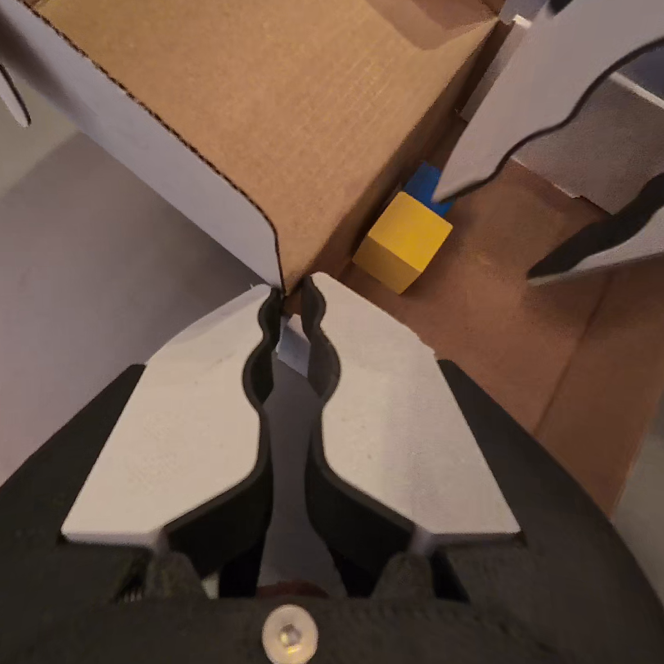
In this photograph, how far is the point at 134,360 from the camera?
0.166 m

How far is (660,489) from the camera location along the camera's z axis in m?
0.203

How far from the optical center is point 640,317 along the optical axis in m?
0.179

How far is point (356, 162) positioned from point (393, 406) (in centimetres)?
9.2

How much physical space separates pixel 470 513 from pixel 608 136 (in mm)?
196

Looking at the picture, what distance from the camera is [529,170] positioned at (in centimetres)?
22.9

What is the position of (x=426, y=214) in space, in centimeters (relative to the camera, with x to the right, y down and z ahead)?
(3.5, -4.6, 17.7)

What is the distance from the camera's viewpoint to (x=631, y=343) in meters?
0.174

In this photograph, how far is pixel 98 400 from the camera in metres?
0.081

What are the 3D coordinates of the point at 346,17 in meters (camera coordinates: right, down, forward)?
(0.004, -0.107, 0.152)

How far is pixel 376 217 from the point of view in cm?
18.9

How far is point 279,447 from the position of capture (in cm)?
17.1

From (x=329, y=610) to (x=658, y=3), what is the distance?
133 millimetres

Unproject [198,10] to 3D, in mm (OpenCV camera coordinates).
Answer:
(-41, -97, 131)

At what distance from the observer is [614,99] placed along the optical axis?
187 mm
